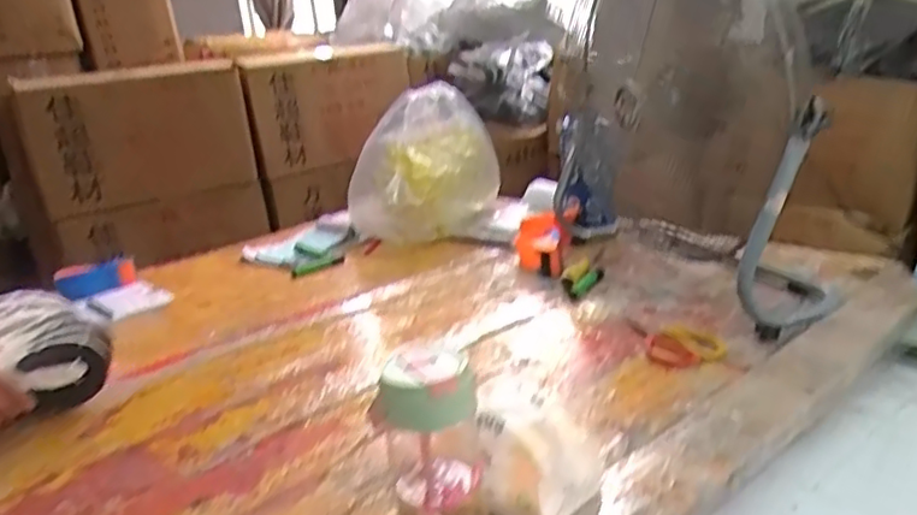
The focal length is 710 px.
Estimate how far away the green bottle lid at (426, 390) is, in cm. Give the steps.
Opposite edges: (378, 390), (476, 390)
Actual size ≈ 8.3 cm
Size in the image = 476 − 378 = 98 px
Depth = focal length × actual size / size in the image = 710 × 8.3 / 98 = 60.1 cm
